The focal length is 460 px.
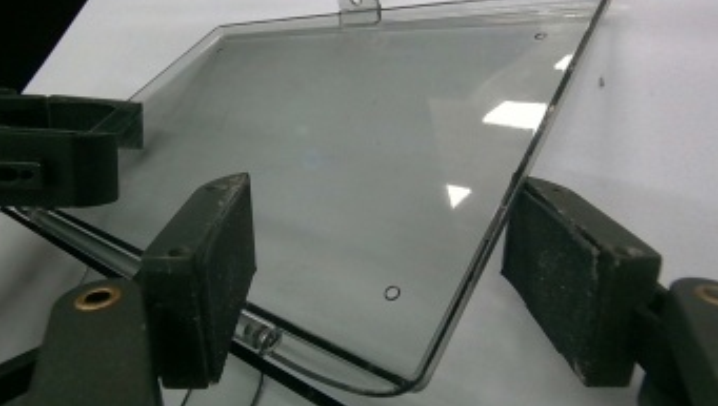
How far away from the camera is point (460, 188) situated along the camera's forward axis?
0.436ft

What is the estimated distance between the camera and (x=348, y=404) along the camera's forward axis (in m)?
0.120

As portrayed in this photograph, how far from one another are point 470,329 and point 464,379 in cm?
1.2

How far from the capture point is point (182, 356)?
6.9cm

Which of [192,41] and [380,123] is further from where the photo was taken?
[192,41]

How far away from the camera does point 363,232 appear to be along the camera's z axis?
0.141 m

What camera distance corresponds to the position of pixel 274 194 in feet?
0.552

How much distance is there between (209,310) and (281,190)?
0.328 feet

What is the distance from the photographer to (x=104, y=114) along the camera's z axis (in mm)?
205

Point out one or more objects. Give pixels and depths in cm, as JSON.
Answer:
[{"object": "lid", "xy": [384, 141], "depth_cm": 15.5}]

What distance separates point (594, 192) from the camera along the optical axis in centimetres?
11.4

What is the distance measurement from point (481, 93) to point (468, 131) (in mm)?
14

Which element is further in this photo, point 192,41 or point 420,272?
point 192,41

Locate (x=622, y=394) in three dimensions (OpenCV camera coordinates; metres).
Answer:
(0.053, 0.039, 0.093)

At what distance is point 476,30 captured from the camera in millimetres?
158

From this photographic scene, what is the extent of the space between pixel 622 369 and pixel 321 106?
0.454ft

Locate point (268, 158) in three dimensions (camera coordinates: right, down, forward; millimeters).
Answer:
(-36, -17, 180)

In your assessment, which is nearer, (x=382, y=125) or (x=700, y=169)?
(x=700, y=169)
